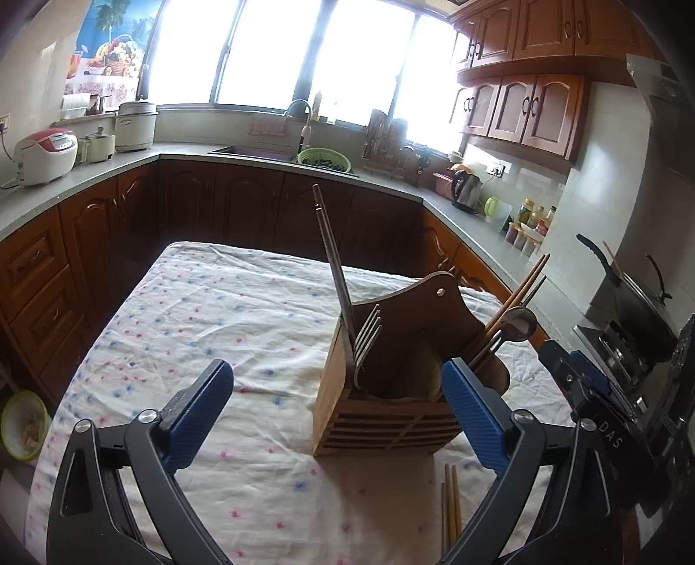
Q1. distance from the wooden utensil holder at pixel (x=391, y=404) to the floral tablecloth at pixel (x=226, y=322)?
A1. That's roughly 0.256 m.

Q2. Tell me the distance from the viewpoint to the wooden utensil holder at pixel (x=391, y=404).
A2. Its depth is about 0.171 m.

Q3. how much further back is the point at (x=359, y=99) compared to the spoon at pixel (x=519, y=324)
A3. The point at (x=359, y=99) is farther by 1.417 m.

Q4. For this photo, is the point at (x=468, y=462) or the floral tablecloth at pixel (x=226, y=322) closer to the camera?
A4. The point at (x=468, y=462) sits closer.

